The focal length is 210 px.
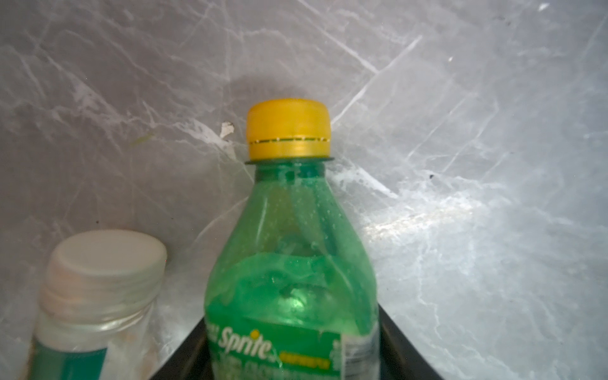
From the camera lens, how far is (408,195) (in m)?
0.10

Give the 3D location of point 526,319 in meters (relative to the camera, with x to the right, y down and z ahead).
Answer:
(0.118, 0.064, 0.109)

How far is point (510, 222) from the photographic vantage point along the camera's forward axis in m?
0.10

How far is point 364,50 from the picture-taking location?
9.0cm

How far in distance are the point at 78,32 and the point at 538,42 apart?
19.6 cm

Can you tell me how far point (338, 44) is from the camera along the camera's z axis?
0.09 metres

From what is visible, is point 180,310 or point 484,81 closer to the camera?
point 484,81

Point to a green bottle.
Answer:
(290, 262)

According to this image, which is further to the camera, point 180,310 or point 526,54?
point 180,310

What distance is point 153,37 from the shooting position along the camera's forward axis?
94 mm

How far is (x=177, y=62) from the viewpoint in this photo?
96 mm

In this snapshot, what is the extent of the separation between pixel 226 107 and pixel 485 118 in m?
0.11

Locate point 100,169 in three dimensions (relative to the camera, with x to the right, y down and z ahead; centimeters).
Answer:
(-10.0, -0.8, 10.9)

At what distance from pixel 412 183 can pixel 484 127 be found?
3.6 cm

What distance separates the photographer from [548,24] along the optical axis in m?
0.08

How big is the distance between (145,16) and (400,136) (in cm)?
12.3

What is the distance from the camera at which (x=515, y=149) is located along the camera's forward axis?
9.3 cm
